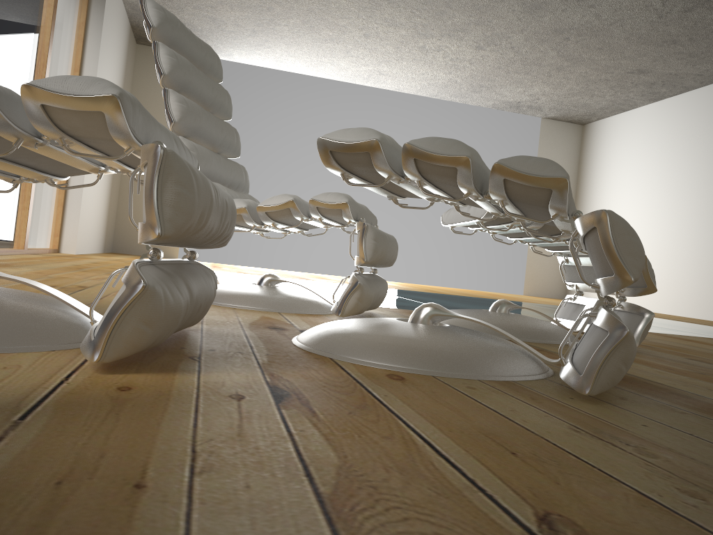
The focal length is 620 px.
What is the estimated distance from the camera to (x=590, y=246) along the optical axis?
1004 millimetres

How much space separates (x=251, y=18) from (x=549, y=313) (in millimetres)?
4087

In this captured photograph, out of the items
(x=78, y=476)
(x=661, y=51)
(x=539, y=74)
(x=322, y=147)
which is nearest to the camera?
(x=78, y=476)

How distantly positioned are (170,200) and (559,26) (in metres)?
5.41

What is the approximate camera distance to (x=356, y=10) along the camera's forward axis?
5560 mm

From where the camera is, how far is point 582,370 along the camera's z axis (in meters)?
0.96

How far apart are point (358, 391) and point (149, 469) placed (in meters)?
0.41

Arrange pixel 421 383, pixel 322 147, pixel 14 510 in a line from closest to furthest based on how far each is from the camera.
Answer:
1. pixel 14 510
2. pixel 421 383
3. pixel 322 147

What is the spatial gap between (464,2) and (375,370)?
15.7 feet

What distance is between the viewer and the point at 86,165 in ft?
3.69

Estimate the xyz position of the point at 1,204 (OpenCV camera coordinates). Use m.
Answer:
(-2.07, -0.26, 3.59)

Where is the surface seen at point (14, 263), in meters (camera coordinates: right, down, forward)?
(-1.63, 0.07, 2.94)

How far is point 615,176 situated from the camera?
7.81m

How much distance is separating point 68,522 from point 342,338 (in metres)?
0.81

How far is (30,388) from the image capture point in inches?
26.7

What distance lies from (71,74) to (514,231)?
4188 mm

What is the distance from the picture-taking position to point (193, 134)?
6.90ft

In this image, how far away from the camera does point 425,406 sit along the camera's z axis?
0.80 meters

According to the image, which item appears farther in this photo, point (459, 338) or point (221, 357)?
point (459, 338)

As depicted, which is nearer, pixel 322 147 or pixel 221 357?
pixel 221 357

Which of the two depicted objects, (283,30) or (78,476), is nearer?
(78,476)

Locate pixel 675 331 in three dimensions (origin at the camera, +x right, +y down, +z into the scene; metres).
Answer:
(1.74, 0.45, 3.36)

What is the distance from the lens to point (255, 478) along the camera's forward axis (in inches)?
18.9
